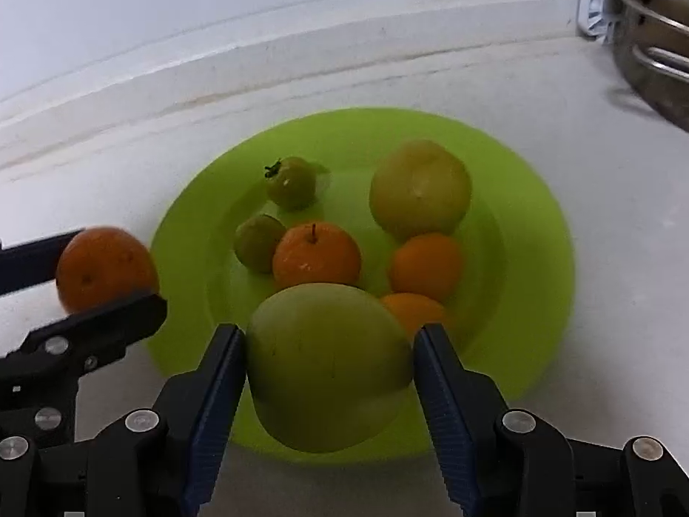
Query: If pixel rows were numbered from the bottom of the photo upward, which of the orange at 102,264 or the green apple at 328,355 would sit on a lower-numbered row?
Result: the green apple
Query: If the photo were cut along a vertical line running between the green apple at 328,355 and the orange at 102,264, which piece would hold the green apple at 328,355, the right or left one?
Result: right
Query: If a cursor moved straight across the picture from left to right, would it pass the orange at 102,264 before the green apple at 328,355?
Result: yes
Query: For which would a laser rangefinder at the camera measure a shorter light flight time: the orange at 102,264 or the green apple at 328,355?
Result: the green apple
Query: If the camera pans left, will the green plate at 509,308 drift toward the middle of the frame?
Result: no
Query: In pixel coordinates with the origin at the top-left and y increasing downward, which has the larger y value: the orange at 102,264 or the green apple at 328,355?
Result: the green apple
